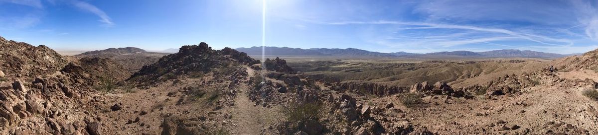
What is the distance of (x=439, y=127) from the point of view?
14.0 meters

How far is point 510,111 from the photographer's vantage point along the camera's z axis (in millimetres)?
14336

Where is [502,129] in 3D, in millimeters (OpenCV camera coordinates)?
(8387, 2556, 12398)

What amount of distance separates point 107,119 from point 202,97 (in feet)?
20.1

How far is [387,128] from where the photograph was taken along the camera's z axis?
12953mm

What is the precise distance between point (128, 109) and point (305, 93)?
10.0m

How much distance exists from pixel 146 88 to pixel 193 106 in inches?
311

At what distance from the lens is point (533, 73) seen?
71.1 feet

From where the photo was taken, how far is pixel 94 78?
24516mm

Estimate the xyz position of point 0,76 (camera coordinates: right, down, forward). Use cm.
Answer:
(-1658, 48, 1670)

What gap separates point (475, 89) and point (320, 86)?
1154 centimetres

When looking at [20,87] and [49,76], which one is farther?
[49,76]

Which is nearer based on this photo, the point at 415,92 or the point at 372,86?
the point at 415,92

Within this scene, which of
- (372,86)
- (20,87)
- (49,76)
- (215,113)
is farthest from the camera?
(372,86)

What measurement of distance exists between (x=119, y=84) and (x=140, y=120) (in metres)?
11.4

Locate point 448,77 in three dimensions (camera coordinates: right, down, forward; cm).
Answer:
(3509, 240, 7075)

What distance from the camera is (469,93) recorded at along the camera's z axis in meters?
20.7

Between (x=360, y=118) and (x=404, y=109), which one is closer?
(x=360, y=118)

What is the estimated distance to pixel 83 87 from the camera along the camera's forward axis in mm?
19250

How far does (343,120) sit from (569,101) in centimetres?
1012

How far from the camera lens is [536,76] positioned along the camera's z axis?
20031mm

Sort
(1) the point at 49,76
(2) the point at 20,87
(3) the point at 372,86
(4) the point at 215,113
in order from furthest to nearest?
(3) the point at 372,86 → (1) the point at 49,76 → (4) the point at 215,113 → (2) the point at 20,87

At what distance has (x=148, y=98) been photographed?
66.4 ft
